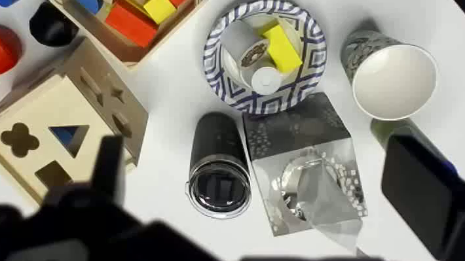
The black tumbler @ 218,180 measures 6.5 cm across.
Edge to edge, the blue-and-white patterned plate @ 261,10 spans 14.8 cm.
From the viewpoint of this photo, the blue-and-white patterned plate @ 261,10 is 58.7 cm away.
